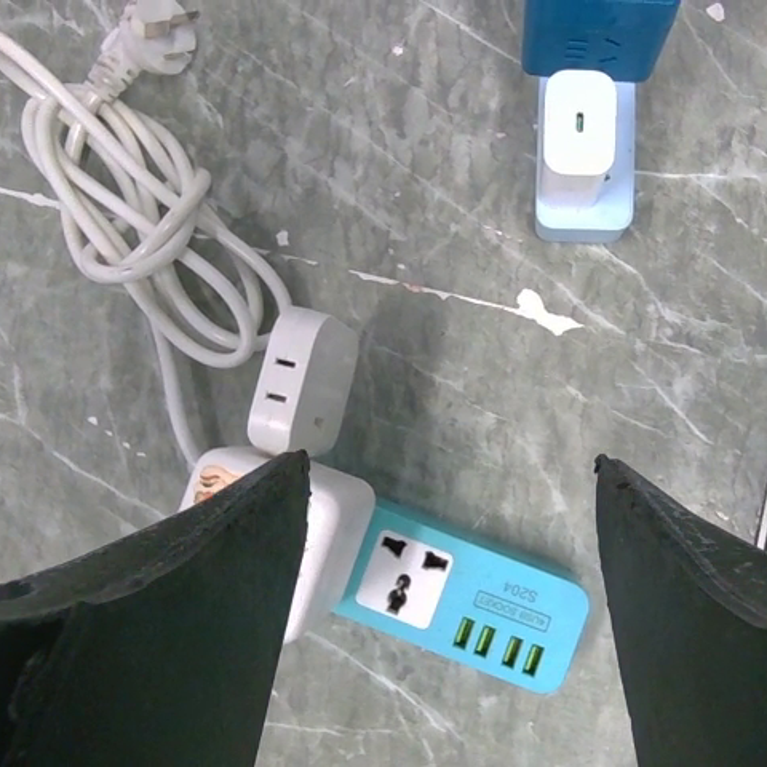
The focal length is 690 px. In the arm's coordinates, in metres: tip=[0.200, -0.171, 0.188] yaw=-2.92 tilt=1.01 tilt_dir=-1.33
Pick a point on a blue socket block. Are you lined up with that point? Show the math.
Blue socket block: pixel (445, 592)
Spot straight below the gripper: (483, 470)
Gap right in the image ≈ -0.015 m
Gap up in the image ≈ -0.052 m
Image right, in the arm's axes = (cos(yaw), sin(yaw)) = (cos(-2.92), sin(-2.92)) = (-0.976, -0.220)
Image up, in the arm's axes = (-sin(yaw), cos(yaw)) = (0.220, -0.976)
Move = gap right × image right + gap up × image up = -0.015 × (-0.976, -0.220) + (-0.052) × (0.220, -0.976) = (0.003, 0.054) m
Goal = tip + move = (0.200, -0.171) + (0.003, 0.054) = (0.203, -0.117) m
Length of the move = √(0.003² + 0.054²) = 0.054 m
Lined up (within 0.02 m)? 0.054 ≥ 0.02, so no
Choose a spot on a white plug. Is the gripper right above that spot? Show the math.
White plug: pixel (577, 119)
Spot straight below the gripper: (483, 470)
Gap right in the image ≈ 0.039 m
Gap up in the image ≈ 0.137 m
Image right, in the arm's axes = (cos(yaw), sin(yaw)) = (cos(-2.92), sin(-2.92)) = (-0.976, -0.220)
Image up, in the arm's axes = (-sin(yaw), cos(yaw)) = (0.220, -0.976)
Move = gap right × image right + gap up × image up = 0.039 × (-0.976, -0.220) + 0.137 × (0.220, -0.976) = (-0.008, -0.142) m
Goal = tip + move = (0.200, -0.171) + (-0.008, -0.142) = (0.192, -0.313) m
Length of the move = √((-0.008)² + (-0.142)²) = 0.142 m
Lined up (within 0.02 m)? 0.142 ≥ 0.02, so no
